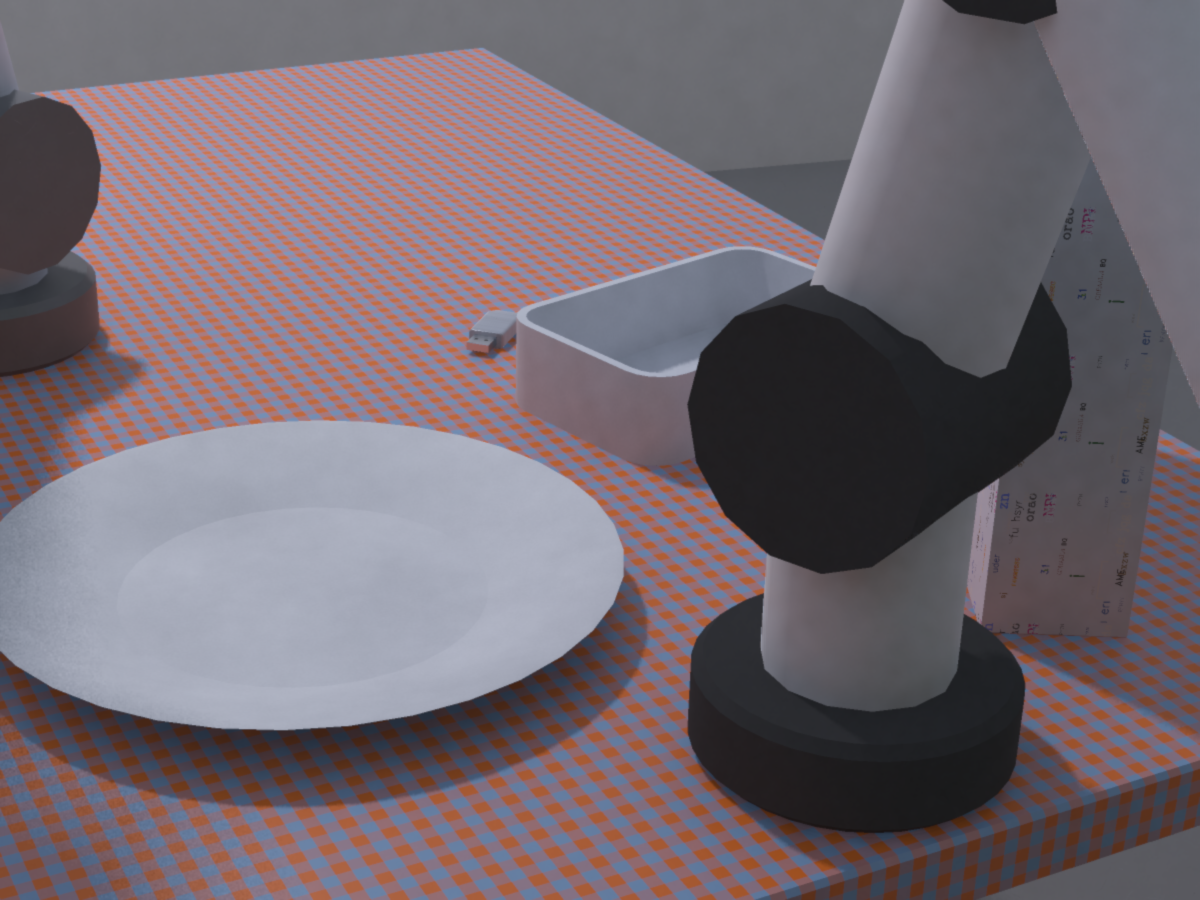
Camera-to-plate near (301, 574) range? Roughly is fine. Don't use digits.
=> Eighty-three centimetres
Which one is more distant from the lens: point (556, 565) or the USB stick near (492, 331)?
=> The USB stick near (492, 331)
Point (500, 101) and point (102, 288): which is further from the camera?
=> Point (500, 101)
